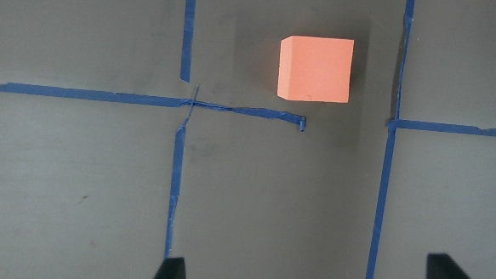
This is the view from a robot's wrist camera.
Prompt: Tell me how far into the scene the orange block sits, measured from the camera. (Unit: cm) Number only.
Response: 37.1

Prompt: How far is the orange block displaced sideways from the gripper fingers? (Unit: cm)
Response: 2.5 to the right

